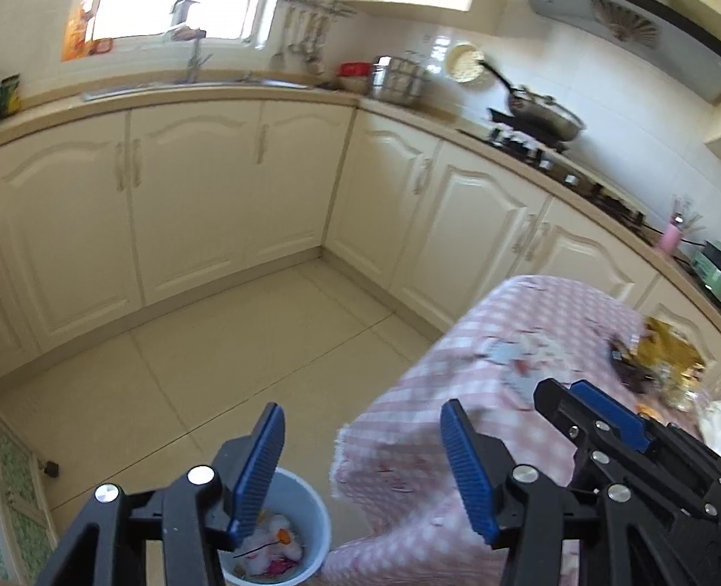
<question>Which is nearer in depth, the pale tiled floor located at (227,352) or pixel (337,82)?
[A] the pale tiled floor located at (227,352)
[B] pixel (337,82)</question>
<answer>[A]</answer>
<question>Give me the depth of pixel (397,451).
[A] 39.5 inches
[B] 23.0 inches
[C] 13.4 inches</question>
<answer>[C]</answer>
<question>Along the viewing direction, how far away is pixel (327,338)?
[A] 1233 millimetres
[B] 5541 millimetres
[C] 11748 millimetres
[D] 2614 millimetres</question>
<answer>[A]</answer>
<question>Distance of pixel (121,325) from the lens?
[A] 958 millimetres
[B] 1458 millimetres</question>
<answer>[A]</answer>
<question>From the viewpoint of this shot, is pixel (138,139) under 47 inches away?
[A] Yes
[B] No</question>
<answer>[A]</answer>
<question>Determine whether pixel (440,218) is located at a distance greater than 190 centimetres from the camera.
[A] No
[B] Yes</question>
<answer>[A]</answer>
